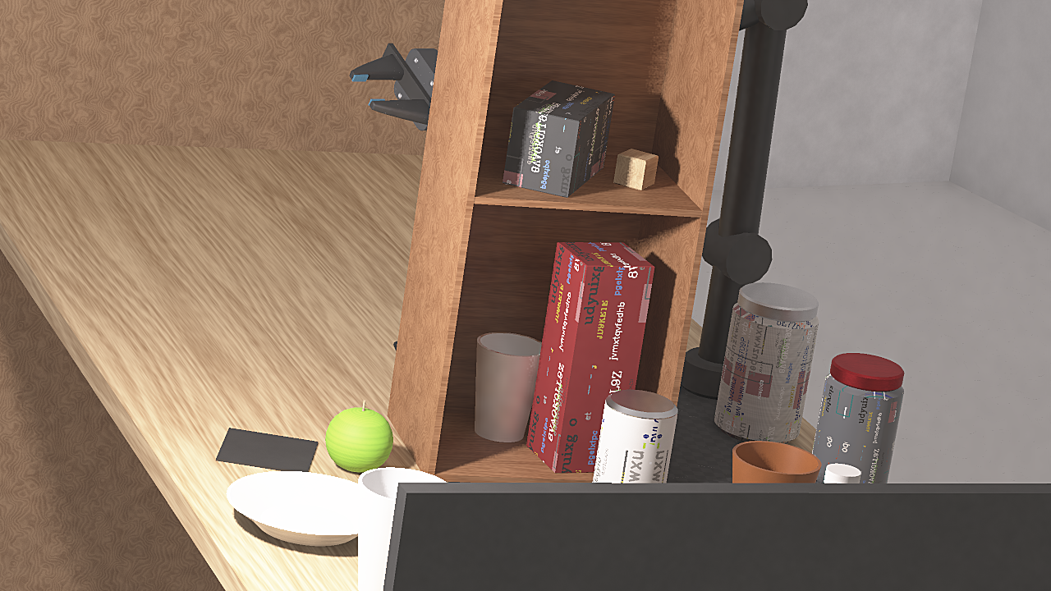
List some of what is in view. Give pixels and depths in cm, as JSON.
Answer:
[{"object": "box", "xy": [587, 348], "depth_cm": 336.4}, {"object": "plate", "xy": [299, 506], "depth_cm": 323.6}]

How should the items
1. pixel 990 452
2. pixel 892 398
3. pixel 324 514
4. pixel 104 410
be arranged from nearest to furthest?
pixel 324 514 < pixel 892 398 < pixel 104 410 < pixel 990 452

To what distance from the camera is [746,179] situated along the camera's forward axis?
3.622 metres

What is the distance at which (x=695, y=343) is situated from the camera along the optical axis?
385.0cm

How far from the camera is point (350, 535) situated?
3.144m

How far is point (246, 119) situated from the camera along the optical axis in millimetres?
4298

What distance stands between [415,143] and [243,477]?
3.968ft

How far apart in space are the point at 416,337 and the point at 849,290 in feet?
13.071

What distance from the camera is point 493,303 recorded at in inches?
137.34

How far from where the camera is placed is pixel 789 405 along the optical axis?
3.563 metres

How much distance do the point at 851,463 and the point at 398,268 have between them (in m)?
0.701

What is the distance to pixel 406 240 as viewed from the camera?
4054 mm

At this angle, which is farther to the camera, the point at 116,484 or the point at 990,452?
the point at 990,452

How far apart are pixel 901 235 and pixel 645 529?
508.0 cm

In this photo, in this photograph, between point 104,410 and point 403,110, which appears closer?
point 403,110

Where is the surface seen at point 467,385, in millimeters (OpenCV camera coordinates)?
(-56, 87, 3510)

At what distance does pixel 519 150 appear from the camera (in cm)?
330.7

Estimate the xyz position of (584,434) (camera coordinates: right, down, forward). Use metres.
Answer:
(0.055, 0.130, 3.395)
